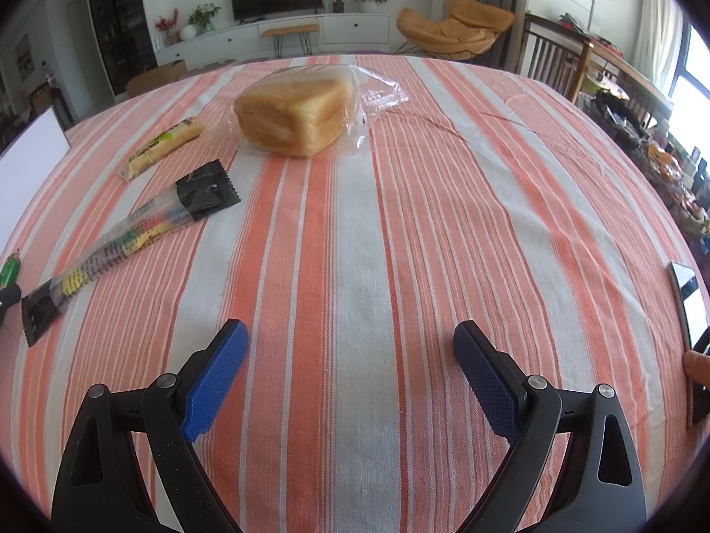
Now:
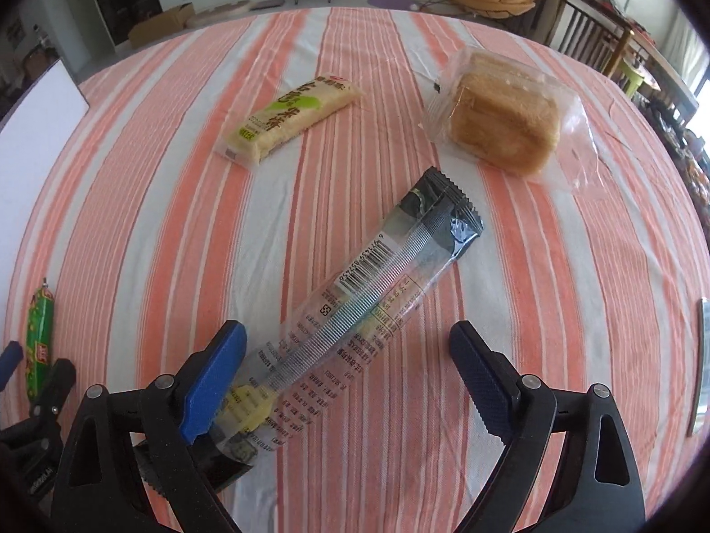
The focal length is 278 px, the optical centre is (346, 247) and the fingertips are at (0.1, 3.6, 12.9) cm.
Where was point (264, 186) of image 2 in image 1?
[130, 191]
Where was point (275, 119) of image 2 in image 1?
[145, 149]
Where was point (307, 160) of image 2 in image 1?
[156, 173]
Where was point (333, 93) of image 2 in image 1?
[183, 129]
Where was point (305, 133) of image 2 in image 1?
[165, 157]
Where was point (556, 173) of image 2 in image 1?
[348, 146]
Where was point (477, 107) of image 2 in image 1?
[246, 110]
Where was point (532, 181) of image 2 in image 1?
[319, 158]
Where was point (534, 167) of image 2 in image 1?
[303, 143]
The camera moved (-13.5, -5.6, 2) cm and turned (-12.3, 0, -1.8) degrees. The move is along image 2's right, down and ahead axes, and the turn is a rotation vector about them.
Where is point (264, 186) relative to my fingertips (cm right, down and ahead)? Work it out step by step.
Same point in image 1: (130, 191)
Lens distortion: too large to triangulate
Depth by eye: about 14.2 cm
Right of the camera: about -4.4 cm
Down from the camera: about -3.3 cm
From the fingertips = (right, down, depth) - fingertips = (-4.4, -3.3, 14.2) - (0.1, 3.6, 12.9) = (-4.5, -6.9, 1.3) cm
Between the fingers? no
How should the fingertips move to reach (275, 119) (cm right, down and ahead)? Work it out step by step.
Same point in image 1: (145, 149)
Lens distortion: too large to triangulate
Depth by eye: about 14.5 cm
Right of the camera: about -4.1 cm
Down from the camera: about -7.4 cm
From the fingertips = (right, down, depth) - fingertips = (-4.1, -7.4, 14.5) - (0.1, 3.6, 12.9) = (-4.2, -11.0, 1.6) cm
Between the fingers? no
